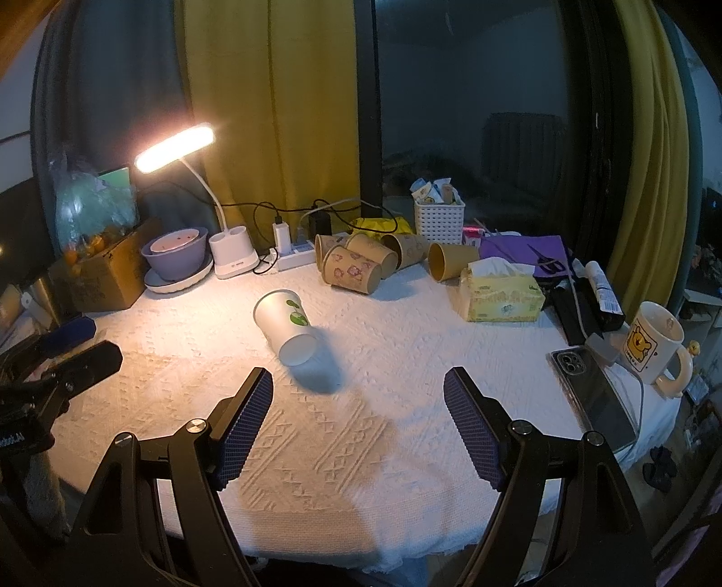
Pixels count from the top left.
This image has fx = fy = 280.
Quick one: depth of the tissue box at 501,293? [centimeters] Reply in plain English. The depth of the tissue box at 501,293 is 35.4cm.
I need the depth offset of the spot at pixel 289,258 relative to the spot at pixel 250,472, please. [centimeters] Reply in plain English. Depth-wise, the spot at pixel 289,258 exceeds the spot at pixel 250,472 by 34.2cm.
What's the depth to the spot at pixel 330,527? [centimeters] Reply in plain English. The distance between the lens and the spot at pixel 330,527 is 16.9cm.
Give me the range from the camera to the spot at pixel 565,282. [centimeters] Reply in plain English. The z-distance from the camera to the spot at pixel 565,282 is 40.4cm.
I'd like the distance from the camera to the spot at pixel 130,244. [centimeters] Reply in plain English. From where the picture was taken, the spot at pixel 130,244 is about 43.9cm away.
